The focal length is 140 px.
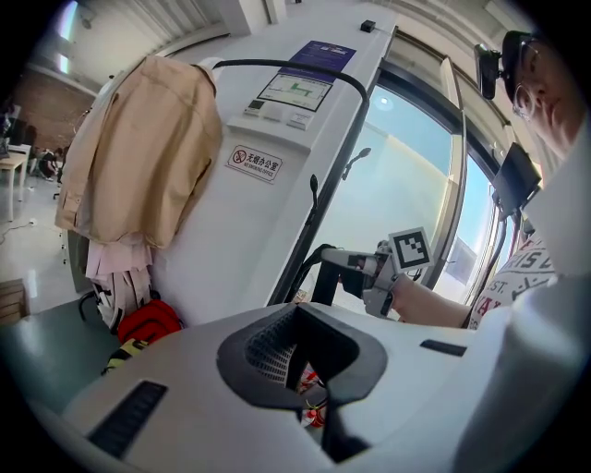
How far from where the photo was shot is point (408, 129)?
0.781 metres

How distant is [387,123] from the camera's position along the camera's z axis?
795 mm

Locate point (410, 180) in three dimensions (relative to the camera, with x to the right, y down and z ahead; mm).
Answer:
(836, -404, 811)

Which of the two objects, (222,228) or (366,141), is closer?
(222,228)

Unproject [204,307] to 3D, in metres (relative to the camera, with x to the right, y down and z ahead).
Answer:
(-0.492, 0.385, 0.626)

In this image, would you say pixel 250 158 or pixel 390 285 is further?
pixel 250 158

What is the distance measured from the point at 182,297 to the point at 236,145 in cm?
87.7

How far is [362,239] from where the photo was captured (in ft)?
2.828

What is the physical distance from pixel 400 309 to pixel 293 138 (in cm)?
63.9

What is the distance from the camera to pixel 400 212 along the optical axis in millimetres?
833

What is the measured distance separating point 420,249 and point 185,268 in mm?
917

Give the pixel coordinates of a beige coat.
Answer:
(138, 158)

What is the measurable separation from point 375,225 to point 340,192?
32.1 centimetres

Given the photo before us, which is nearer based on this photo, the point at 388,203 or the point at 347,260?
the point at 347,260

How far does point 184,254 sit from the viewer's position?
0.618 meters

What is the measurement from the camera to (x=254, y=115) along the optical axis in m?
0.503

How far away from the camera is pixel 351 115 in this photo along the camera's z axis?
1.572 ft

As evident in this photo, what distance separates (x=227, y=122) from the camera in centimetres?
52.1
